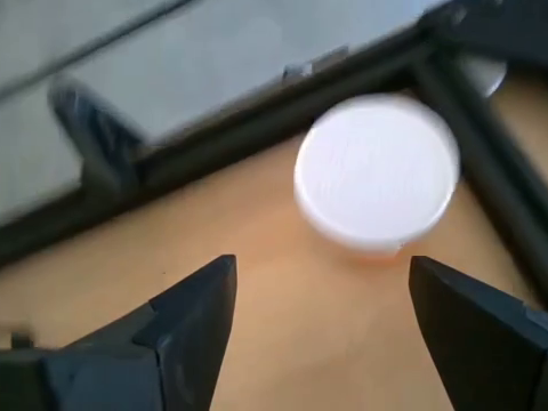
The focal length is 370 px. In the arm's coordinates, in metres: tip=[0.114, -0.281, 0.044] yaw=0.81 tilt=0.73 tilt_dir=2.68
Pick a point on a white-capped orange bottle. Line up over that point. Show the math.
White-capped orange bottle: pixel (376, 171)
Spot straight below the gripper: (348, 287)
Gap right in the image ≈ 0.017 m
Gap up in the image ≈ 0.026 m
Image right, in the arm's axes = (cos(yaw), sin(yaw)) = (cos(0.81), sin(0.81)) = (0.689, 0.724)
Image up, in the arm's axes = (-sin(yaw), cos(yaw)) = (-0.724, 0.689)
Move = gap right · image right + gap up · image up = 0.017 · (0.689, 0.724) + 0.026 · (-0.724, 0.689) = (-0.007, 0.030) m
Goal = tip + move = (0.114, -0.281) + (-0.007, 0.030) = (0.107, -0.251) m
Distance to move = √((-0.007)² + 0.030²) = 0.031 m
Already lined up (within 0.02 m)? 0.031 ≥ 0.02, so no
